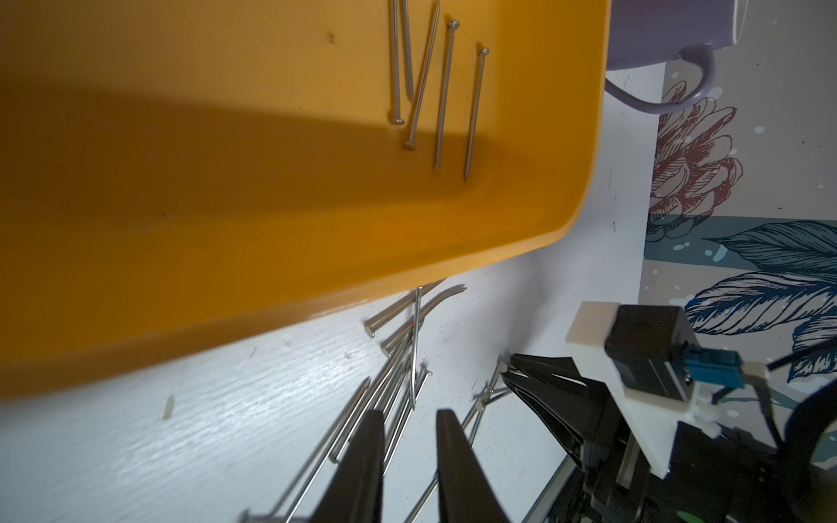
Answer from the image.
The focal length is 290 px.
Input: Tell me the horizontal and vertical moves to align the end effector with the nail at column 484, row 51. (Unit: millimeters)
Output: 42 mm to the right, 111 mm up
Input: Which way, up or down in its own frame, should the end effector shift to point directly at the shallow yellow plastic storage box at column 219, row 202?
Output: up
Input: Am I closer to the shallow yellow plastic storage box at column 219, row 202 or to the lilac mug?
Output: the shallow yellow plastic storage box
